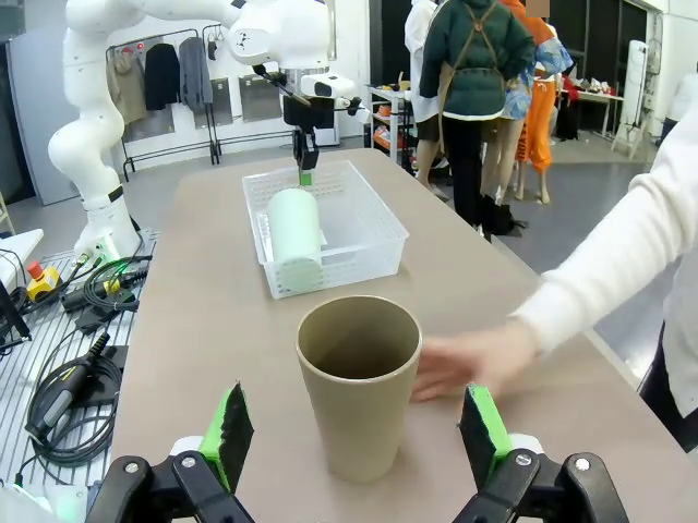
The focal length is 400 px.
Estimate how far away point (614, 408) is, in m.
0.363
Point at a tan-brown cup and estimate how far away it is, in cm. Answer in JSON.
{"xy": [360, 385], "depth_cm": 23.0}
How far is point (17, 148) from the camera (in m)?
3.457
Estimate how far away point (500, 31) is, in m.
1.627
